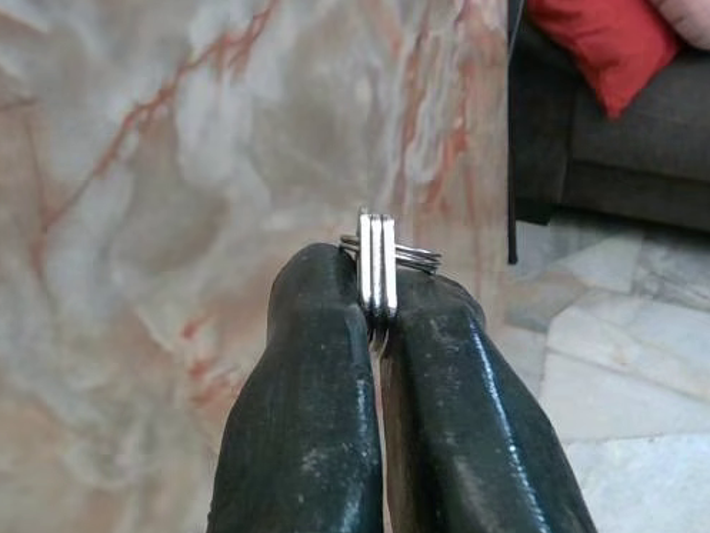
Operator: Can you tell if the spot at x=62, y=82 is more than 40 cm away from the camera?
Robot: no
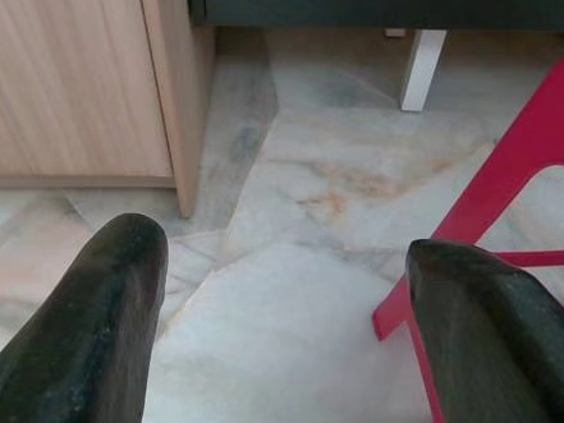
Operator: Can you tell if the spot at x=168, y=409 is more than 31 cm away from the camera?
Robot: yes
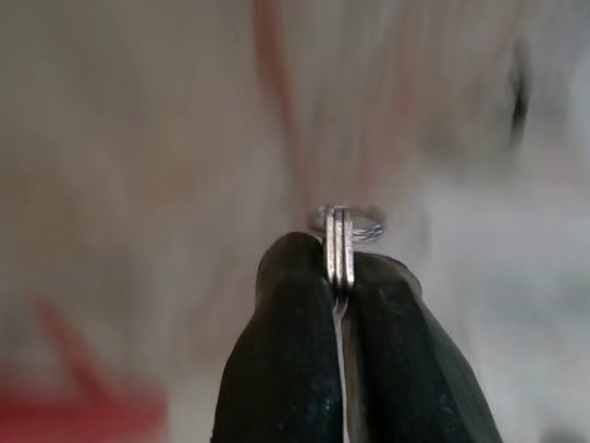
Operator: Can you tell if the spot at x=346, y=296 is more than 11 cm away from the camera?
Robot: no
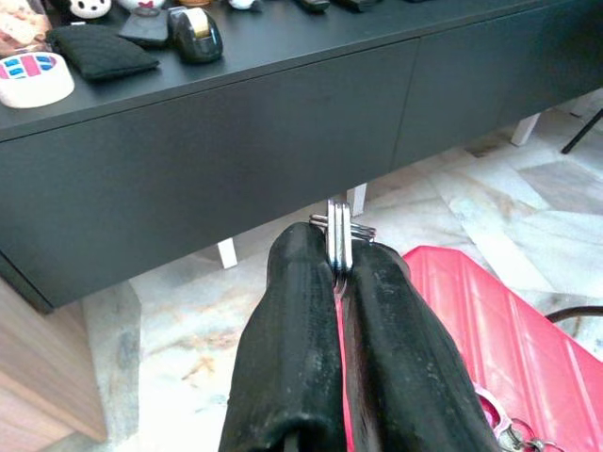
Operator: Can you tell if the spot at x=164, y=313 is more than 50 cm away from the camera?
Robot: yes
